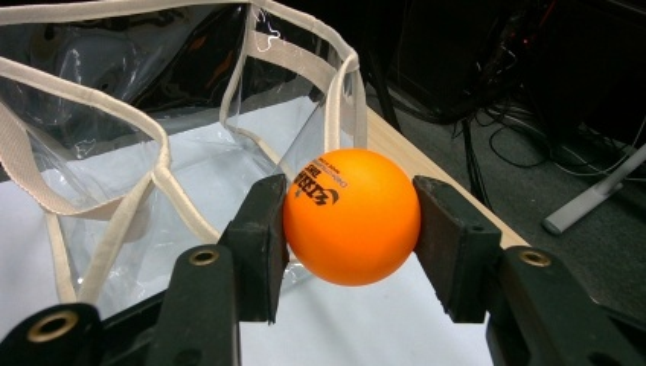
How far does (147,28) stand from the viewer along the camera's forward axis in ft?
0.903

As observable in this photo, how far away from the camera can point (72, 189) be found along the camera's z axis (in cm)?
35.7

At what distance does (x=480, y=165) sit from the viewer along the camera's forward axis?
1.426m

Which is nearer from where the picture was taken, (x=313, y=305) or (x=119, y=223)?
(x=119, y=223)

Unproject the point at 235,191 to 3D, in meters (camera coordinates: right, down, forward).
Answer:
(-0.102, 0.010, 0.390)

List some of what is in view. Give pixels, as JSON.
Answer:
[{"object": "orange ball", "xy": [351, 215]}]

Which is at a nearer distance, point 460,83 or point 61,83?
point 61,83

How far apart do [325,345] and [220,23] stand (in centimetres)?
31.2

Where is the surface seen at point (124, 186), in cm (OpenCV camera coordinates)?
(-22.5, 0.5, 37.5)

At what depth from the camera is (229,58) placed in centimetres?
35.1

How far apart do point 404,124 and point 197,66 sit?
1359mm

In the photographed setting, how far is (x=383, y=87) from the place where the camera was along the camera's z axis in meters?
1.472

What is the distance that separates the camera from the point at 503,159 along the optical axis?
146.9 centimetres

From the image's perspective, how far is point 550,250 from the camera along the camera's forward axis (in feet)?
3.807

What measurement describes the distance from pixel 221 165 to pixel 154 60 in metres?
0.150

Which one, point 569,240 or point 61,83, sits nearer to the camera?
point 61,83

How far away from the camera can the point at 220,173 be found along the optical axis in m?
0.407

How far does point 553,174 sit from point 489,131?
0.331 meters
